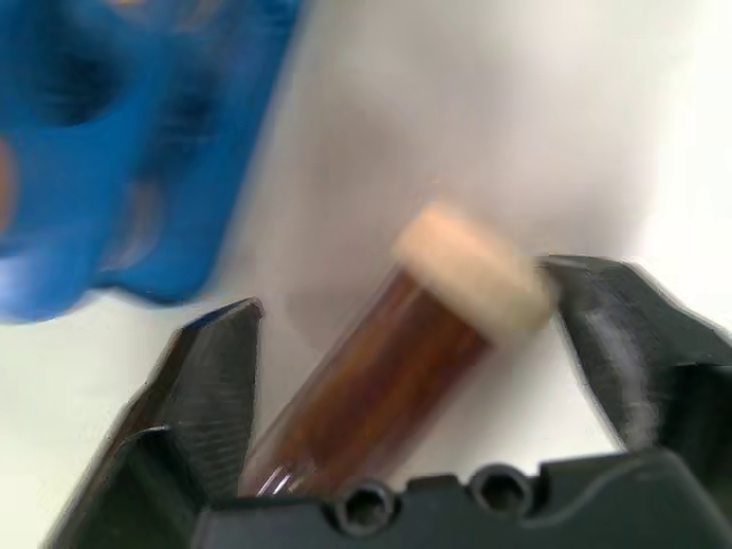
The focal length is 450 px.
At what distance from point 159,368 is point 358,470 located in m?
0.047

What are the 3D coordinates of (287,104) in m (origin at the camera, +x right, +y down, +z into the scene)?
(-0.017, -0.040, 0.108)

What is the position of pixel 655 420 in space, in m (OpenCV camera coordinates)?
(0.043, 0.022, 0.065)

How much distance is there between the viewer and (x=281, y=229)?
0.110 m

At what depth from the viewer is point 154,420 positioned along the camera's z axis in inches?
2.46

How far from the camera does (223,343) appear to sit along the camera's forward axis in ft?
0.271

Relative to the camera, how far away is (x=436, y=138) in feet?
0.346

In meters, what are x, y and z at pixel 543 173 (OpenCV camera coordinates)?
(0.042, -0.023, 0.103)

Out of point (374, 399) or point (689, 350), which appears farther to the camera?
point (374, 399)

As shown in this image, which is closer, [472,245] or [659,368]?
[659,368]

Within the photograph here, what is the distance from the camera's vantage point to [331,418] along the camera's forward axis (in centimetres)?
9.5

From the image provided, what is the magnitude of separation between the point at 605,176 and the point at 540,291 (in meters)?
0.035

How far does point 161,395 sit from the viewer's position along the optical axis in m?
0.066

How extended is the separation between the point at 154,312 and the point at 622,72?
0.123m

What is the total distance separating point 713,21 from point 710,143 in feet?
0.088

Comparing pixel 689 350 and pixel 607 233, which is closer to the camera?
pixel 689 350

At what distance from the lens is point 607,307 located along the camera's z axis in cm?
7.4

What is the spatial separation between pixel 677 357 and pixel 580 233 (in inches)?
1.81

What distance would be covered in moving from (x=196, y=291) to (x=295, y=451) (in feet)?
0.146

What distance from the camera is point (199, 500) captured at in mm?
65

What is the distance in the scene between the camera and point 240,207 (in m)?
0.109
